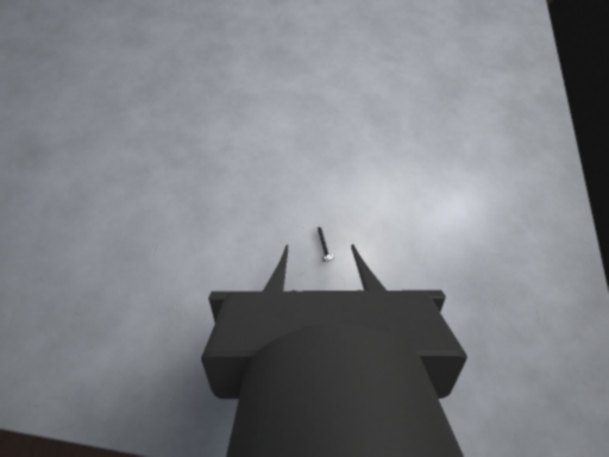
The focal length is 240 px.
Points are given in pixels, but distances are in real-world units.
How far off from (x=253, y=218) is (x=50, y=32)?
0.378 meters

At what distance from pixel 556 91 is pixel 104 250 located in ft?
1.862

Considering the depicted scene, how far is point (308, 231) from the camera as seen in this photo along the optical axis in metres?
0.247

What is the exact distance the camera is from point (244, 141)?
0.277m

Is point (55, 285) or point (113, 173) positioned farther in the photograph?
point (113, 173)

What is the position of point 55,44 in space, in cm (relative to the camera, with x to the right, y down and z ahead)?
(-31.9, -23.5, 31.0)

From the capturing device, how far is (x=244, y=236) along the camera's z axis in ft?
0.797

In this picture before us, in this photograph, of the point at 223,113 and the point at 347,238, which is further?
the point at 223,113

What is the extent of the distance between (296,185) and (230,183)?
71 mm

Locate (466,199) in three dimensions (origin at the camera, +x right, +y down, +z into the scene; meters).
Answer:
(0.177, -0.032, 0.265)

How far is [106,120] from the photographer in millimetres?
278

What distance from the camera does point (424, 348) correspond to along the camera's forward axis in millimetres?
93

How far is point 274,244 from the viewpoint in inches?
9.51

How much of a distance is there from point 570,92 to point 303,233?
2.412ft

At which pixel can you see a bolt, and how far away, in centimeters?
(324, 246), 23.5 centimeters

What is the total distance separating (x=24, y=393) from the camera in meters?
0.196

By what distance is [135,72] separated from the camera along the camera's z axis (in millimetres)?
302
